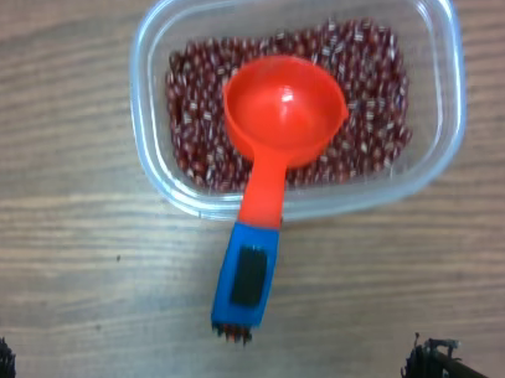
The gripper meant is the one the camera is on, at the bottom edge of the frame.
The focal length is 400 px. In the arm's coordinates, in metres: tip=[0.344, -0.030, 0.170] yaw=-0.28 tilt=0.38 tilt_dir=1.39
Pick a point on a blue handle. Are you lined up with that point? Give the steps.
Blue handle: pixel (252, 252)
Where the gripper would land: (219, 286)
Error right in the picture ≈ 0.014 m
Error up in the picture ≈ 0.016 m
Picture right, in the arm's axes = (cos(yaw), sin(yaw)) = (cos(-0.28), sin(-0.28)) = (0.961, -0.276)
Picture up, in the arm's axes = (-sin(yaw), cos(yaw)) = (0.276, 0.961)
Move = error right · picture right + error up · picture up = 0.014 · (0.961, -0.276) + 0.016 · (0.276, 0.961) = (0.018, 0.012) m
Target = tip + move = (0.344, -0.030) + (0.018, 0.012) = (0.362, -0.018) m
Length of the move = √(0.018² + 0.012²) = 0.022 m
Lined up (within 0.02 m)? 0.022 ≥ 0.02, so no
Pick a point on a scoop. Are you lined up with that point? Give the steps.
Scoop: pixel (284, 105)
Where the gripper would land: (219, 286)
Error right in the picture ≈ 0.036 m
Error up in the picture ≈ 0.095 m
Picture right, in the arm's axes = (cos(yaw), sin(yaw)) = (cos(-0.28), sin(-0.28)) = (0.961, -0.276)
Picture up, in the arm's axes = (-sin(yaw), cos(yaw)) = (0.276, 0.961)
Move = error right · picture right + error up · picture up = 0.036 · (0.961, -0.276) + 0.095 · (0.276, 0.961) = (0.061, 0.081) m
Target = tip + move = (0.344, -0.030) + (0.061, 0.081) = (0.405, 0.051) m
Length of the move = √(0.061² + 0.081²) = 0.101 m
Lined up (within 0.02 m)? 0.101 ≥ 0.02, so no
